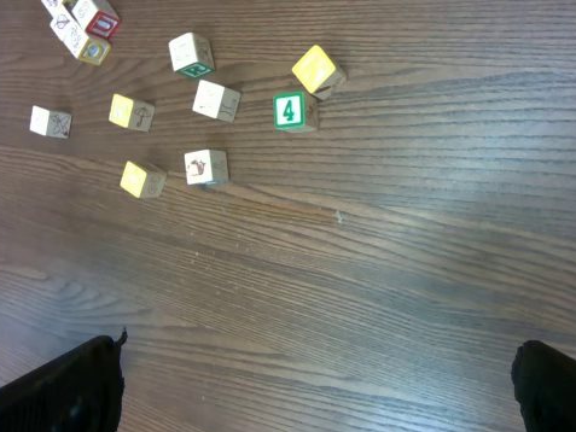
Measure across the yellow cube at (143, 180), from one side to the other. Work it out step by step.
Physical size ≈ 3.3 cm
Edge pixels: (140, 196), (146, 166)
Apparent size = √((146 - 140)² + (196 - 166)²) = 31 px
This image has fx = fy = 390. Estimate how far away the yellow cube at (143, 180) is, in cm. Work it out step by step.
Distance from the camera = focal length · physical size / apparent size = 390 · 3.3 / 31 = 41.5 cm
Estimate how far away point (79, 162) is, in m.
0.486
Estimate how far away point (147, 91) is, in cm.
43.6
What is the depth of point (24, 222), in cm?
53.5
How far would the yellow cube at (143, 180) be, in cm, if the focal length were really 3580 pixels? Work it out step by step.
Distance from the camera = focal length · physical size / apparent size = 3580 · 3.3 / 31 = 381.1 cm
